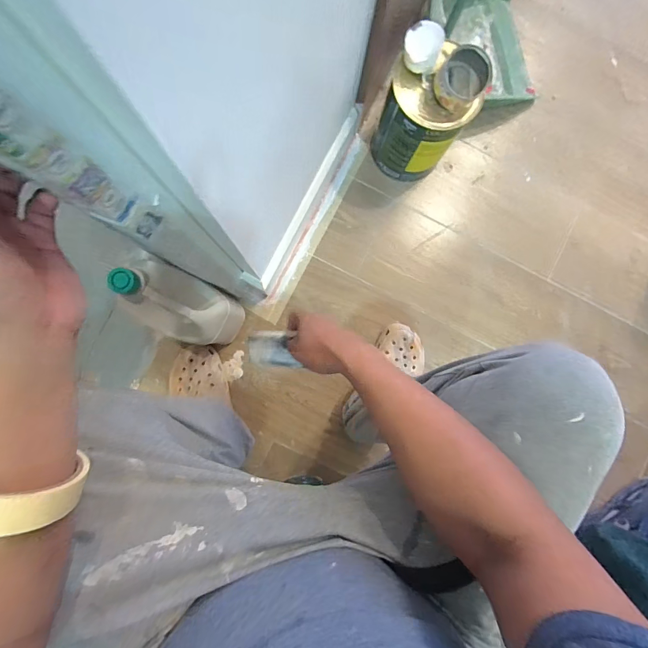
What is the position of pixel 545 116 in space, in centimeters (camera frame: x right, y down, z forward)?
(53.8, -50.3, 84.5)

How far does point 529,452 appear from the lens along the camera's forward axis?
1.038ft

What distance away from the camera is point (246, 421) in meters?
0.762

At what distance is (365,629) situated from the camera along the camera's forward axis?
0.821ft

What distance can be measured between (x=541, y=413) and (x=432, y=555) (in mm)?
179

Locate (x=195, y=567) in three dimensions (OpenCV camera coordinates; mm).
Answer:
(-117, 222, 317)

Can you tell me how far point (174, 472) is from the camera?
0.340 metres

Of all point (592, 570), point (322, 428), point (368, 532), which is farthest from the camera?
point (322, 428)

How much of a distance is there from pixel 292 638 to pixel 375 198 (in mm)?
765

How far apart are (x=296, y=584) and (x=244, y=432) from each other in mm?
431

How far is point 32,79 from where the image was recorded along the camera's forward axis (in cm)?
16.5

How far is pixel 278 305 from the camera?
0.776 meters

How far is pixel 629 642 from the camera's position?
7.34 inches

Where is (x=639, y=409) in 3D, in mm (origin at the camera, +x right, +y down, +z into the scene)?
(734, 198, 808)

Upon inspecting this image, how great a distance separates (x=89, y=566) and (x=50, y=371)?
0.597ft

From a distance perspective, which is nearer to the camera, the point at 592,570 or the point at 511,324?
the point at 592,570

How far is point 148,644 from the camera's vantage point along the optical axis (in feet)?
1.033

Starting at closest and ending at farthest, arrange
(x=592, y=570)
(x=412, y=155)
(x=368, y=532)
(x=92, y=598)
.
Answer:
1. (x=592, y=570)
2. (x=92, y=598)
3. (x=368, y=532)
4. (x=412, y=155)

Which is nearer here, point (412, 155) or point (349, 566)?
point (349, 566)

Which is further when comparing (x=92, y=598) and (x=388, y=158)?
(x=388, y=158)

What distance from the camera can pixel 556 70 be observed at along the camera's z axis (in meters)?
0.842

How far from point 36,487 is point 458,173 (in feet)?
2.946

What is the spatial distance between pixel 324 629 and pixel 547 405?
0.839 ft
